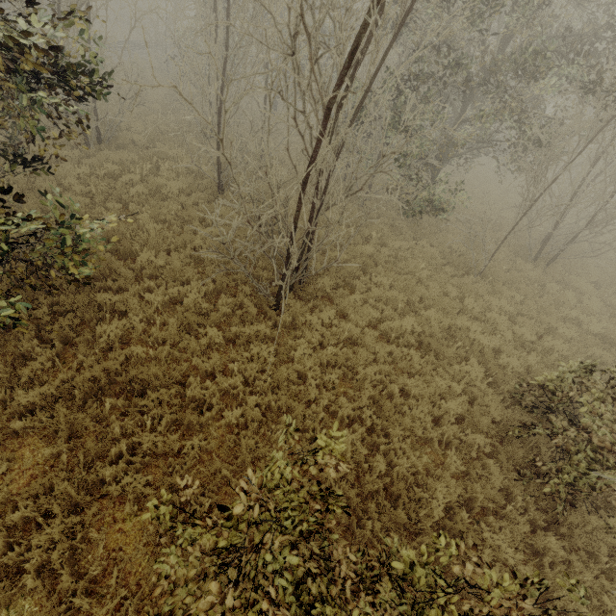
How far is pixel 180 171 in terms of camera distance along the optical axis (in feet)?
37.2

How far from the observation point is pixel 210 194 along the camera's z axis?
1128 centimetres

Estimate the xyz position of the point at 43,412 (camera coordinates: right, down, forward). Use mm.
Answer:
(-3994, 1579, 4656)

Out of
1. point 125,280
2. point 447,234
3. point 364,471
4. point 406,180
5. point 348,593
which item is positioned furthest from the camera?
point 447,234

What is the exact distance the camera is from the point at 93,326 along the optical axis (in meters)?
6.16

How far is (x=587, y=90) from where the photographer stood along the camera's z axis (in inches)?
314

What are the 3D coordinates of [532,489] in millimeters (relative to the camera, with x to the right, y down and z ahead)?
(3916, 3162, 5367)

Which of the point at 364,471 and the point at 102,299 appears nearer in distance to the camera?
the point at 364,471

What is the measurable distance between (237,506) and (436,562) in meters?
4.86

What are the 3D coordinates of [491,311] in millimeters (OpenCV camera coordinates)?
(5762, 106, 9680)

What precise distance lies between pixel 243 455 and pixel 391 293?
19.1 ft

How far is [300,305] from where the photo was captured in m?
7.65

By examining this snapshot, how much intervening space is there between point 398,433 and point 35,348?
6.66 meters

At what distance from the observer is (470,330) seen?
8.87 meters

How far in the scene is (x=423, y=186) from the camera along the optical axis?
36.5 ft

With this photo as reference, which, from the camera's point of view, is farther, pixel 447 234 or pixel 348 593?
pixel 447 234

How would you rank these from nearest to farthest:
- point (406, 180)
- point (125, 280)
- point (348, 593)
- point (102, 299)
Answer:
point (348, 593) → point (102, 299) → point (125, 280) → point (406, 180)

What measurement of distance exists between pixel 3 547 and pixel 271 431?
3.49m

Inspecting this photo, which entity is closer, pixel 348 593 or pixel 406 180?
pixel 348 593

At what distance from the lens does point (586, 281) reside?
12.6 metres

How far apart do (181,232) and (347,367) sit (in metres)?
6.43

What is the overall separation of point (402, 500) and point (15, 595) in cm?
486

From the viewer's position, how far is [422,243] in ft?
37.7
